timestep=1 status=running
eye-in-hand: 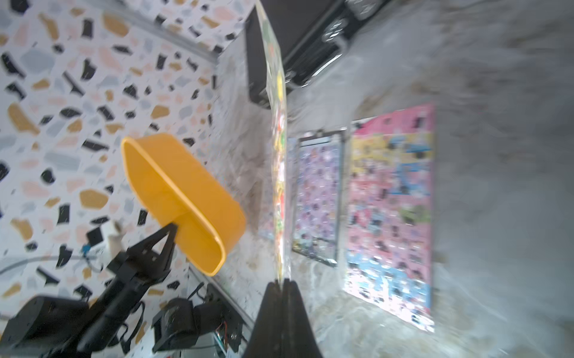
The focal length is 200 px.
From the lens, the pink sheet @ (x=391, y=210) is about 23.9 centimetres away.
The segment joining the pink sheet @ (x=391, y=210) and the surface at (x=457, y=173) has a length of 7.2 centimetres.
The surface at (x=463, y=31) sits 20.3 centimetres from the camera.
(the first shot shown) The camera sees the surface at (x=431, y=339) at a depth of 19.7 centimetres.
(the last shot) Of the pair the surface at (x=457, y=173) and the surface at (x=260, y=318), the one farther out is the surface at (x=457, y=173).
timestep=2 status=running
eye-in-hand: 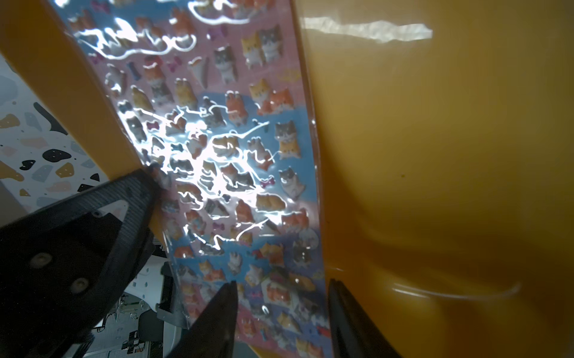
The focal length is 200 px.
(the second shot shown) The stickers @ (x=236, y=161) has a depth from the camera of 9.2 centimetres.
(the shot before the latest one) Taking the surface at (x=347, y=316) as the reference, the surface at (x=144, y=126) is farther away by 41.8 centimetres.
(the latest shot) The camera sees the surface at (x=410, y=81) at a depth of 6.6 centimetres.
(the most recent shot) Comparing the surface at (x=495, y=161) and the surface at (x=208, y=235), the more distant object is the surface at (x=208, y=235).
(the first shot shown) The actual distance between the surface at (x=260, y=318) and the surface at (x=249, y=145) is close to 47.7 centimetres.
